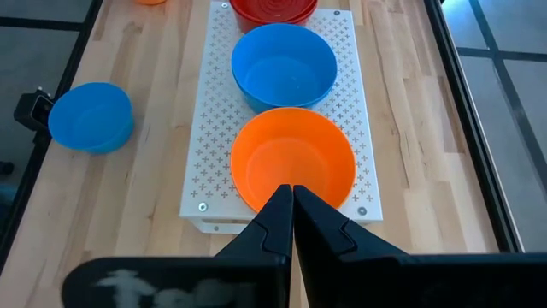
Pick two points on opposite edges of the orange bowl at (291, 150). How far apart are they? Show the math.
Physical size ≈ 11.6 cm
Opposite edges: (230, 161), (353, 155)
Apparent size = sqrt((353 - 230)^2 + (161 - 155)^2) = 123 px
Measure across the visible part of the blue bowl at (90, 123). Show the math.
Physical size ≈ 11.9 cm
Opposite edges: (49, 118), (132, 118)
Apparent size = 132 - 49 = 83 px
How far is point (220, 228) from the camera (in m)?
0.376
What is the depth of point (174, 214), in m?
0.416
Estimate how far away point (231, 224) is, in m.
0.348
